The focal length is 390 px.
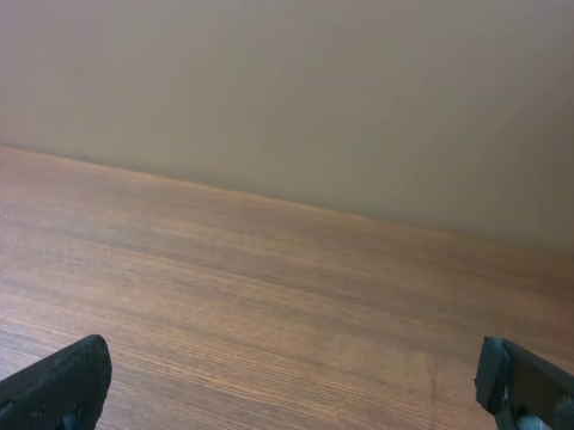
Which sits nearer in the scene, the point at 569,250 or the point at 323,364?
the point at 323,364

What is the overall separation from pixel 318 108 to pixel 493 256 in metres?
0.340

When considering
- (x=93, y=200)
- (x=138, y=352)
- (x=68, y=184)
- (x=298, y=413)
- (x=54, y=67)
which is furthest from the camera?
(x=54, y=67)

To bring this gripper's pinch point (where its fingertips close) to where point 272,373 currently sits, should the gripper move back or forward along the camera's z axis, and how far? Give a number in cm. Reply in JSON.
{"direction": "forward", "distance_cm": 22.9}

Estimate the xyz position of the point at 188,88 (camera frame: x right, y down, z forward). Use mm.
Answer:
(-159, -204, 630)

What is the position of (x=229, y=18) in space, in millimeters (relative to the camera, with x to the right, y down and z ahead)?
(-85, -290, 572)

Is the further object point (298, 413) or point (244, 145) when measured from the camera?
point (244, 145)

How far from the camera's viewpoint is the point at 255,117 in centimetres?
62.4

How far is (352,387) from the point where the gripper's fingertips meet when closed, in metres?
0.254

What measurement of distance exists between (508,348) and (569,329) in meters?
0.436

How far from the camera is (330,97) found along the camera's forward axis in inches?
22.99

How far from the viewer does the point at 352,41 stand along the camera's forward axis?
1.790ft

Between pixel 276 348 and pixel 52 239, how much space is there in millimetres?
312

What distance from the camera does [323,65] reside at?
1.863 ft

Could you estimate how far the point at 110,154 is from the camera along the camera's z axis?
2.334 ft

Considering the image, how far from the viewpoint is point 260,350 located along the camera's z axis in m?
0.346

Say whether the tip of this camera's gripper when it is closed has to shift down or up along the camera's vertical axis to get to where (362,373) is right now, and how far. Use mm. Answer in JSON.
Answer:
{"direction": "down", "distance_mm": 102}

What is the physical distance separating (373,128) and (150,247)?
363mm

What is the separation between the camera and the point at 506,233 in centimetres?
60.5

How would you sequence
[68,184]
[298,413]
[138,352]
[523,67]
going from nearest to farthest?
[298,413] < [138,352] < [523,67] < [68,184]

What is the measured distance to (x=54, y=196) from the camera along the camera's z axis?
57.3cm

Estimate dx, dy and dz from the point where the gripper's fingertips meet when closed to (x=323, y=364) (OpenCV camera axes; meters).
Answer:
(0.029, 0.096, 0.242)

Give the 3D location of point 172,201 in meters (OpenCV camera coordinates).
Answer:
(-0.175, -0.021, 0.604)

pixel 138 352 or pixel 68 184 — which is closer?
pixel 138 352

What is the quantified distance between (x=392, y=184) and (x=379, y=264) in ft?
0.559

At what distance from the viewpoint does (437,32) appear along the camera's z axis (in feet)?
1.695

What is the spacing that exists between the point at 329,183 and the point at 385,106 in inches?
5.89
